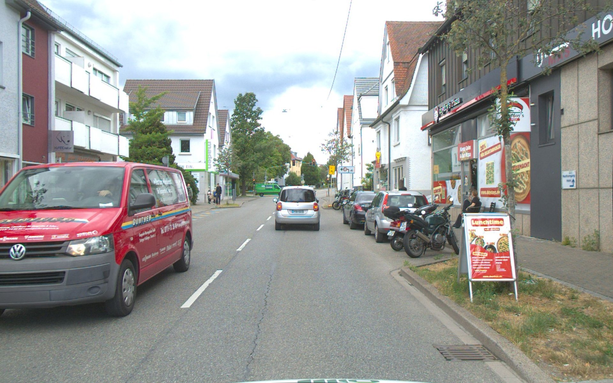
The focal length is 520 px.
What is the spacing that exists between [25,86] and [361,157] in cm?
3703

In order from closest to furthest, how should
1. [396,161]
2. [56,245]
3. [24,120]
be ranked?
[56,245], [24,120], [396,161]

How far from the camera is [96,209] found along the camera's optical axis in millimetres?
6723

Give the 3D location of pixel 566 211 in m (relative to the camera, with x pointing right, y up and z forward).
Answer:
(6.16, -0.54, 12.44)

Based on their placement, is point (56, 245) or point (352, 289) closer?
point (56, 245)

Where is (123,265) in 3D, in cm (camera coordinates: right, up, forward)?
(-231, -90, 632)

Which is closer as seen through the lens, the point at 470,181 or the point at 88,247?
the point at 88,247

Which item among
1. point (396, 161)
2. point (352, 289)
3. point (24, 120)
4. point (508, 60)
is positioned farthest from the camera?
point (396, 161)

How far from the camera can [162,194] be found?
733cm

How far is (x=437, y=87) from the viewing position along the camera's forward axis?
77.2 feet

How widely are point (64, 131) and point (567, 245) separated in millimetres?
21835

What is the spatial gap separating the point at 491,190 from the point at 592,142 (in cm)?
625

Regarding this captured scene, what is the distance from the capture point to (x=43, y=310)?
6.72 m

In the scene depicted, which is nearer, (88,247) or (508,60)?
(88,247)

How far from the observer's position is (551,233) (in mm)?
13349

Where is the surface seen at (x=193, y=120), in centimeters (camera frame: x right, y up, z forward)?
(-1198, 659, 5248)

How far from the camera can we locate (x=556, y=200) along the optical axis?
43.0 ft

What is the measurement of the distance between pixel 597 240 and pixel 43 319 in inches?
418

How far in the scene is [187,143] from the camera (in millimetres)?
56641

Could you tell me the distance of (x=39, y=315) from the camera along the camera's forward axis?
6.38 metres

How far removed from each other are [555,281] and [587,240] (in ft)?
13.1

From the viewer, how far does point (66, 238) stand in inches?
242

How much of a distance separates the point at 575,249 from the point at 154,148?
39.3m
